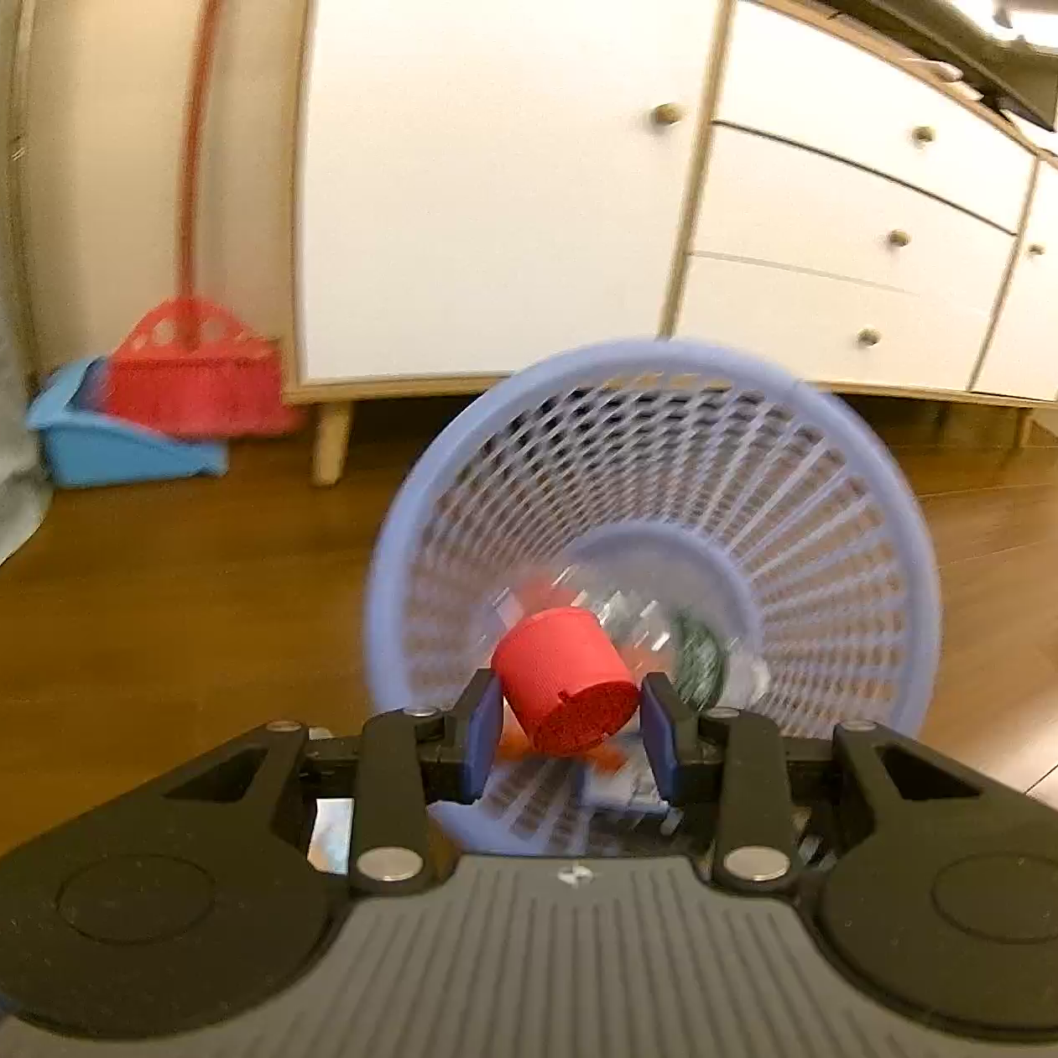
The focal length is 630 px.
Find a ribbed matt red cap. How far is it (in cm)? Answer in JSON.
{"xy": [569, 687], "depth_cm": 15.4}
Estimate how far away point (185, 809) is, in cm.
6.2
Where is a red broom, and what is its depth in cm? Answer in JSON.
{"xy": [191, 372], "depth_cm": 60.8}
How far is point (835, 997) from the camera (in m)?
0.04
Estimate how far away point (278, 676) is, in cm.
41.4
